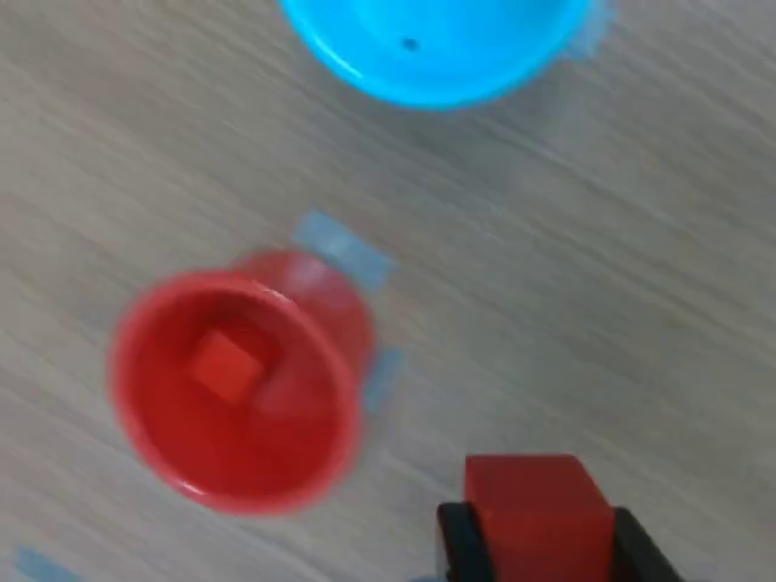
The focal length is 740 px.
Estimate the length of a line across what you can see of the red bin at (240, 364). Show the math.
Physical size ≈ 9.5 cm
Edge pixels: (112, 382), (361, 382)
Size in pixels = 361 − 112 = 249 px
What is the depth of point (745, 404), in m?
0.311
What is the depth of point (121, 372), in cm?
27.9
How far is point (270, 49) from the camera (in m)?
0.305
